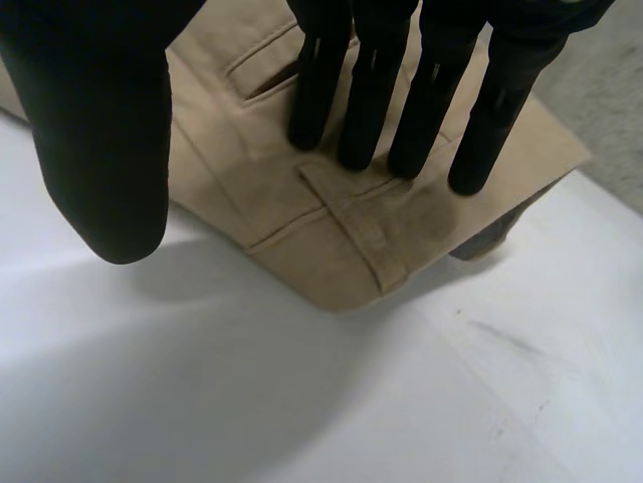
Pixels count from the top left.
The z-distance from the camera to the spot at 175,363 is 12cm.
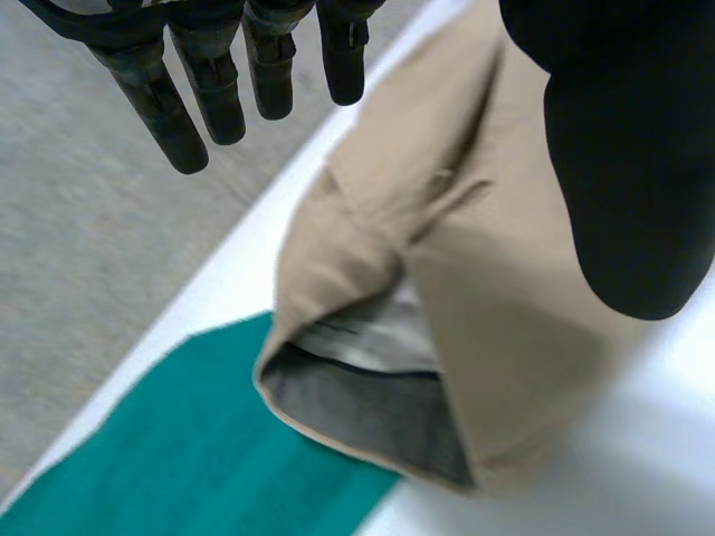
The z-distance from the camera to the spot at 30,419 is 57cm.
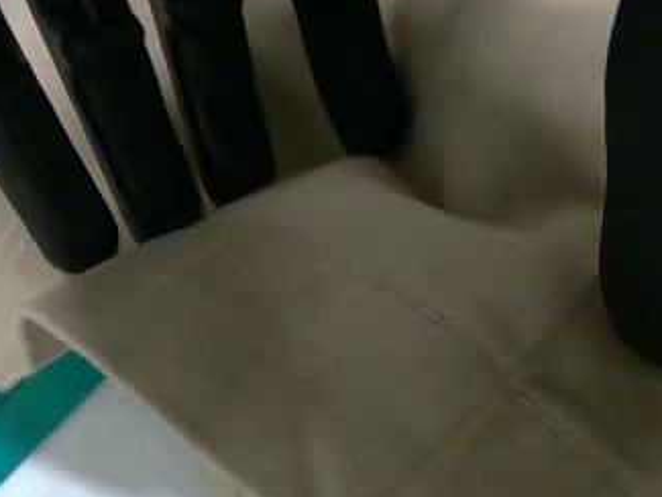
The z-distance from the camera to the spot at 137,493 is 17cm.
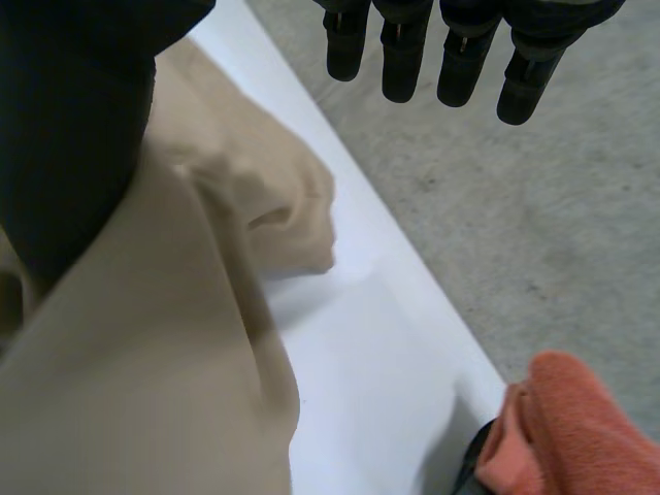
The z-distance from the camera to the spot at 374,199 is 60cm.
